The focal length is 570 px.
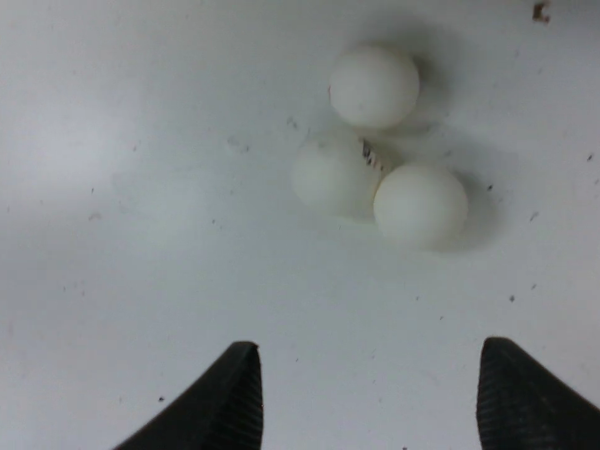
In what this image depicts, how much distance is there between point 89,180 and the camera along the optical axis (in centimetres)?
29.6

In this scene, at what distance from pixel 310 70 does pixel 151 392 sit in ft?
0.577

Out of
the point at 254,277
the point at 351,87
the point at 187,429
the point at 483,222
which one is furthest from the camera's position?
the point at 254,277

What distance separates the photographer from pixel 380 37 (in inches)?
10.56

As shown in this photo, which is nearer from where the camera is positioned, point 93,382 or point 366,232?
point 366,232

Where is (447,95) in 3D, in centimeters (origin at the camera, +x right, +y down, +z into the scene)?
(6.9, -6.0, 26.1)

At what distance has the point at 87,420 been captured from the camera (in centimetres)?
29.3

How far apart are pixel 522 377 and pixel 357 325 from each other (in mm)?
176

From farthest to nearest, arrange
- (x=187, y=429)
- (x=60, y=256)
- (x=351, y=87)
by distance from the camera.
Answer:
(x=60, y=256)
(x=351, y=87)
(x=187, y=429)

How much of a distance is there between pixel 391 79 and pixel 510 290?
0.360 feet

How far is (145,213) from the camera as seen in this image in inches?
11.40

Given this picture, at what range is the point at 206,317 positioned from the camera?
28.2 cm

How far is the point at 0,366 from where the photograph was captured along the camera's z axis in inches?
11.94

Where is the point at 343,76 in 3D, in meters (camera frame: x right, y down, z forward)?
(0.018, -0.062, 0.237)

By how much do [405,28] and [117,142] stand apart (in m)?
0.152

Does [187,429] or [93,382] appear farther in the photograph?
[93,382]

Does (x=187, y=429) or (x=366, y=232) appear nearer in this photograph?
(x=187, y=429)

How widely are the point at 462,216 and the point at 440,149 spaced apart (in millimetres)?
42

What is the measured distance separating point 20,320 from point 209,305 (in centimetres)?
9.9

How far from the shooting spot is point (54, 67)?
0.301 meters

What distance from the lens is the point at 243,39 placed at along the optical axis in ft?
0.925

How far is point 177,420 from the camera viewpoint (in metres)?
0.086

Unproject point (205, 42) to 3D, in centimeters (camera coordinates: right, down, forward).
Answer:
(-4.6, -8.9, 28.6)
